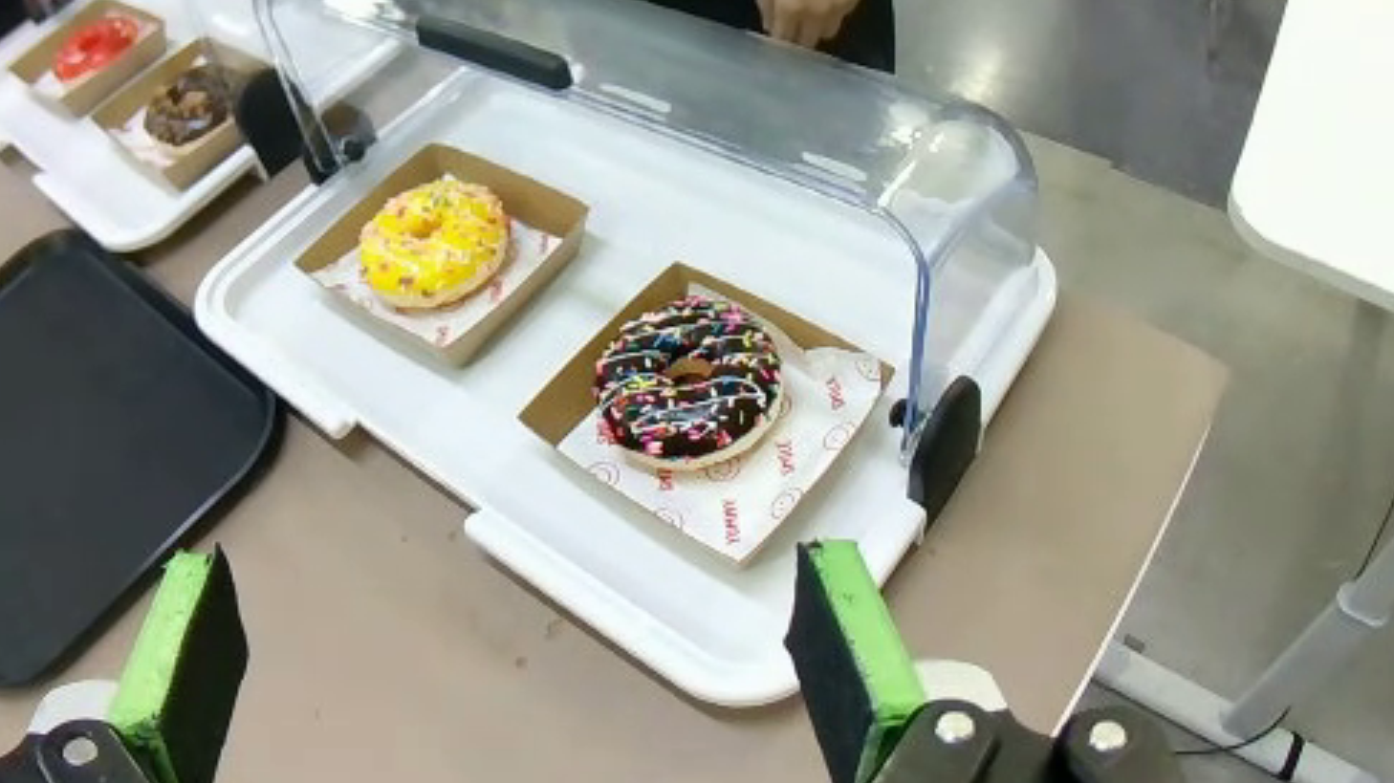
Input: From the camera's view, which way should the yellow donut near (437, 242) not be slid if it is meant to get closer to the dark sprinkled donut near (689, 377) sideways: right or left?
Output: Left.
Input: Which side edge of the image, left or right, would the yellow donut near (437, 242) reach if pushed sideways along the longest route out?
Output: Right.
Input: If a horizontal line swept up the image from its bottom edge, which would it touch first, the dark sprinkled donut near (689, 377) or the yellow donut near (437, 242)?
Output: The dark sprinkled donut.
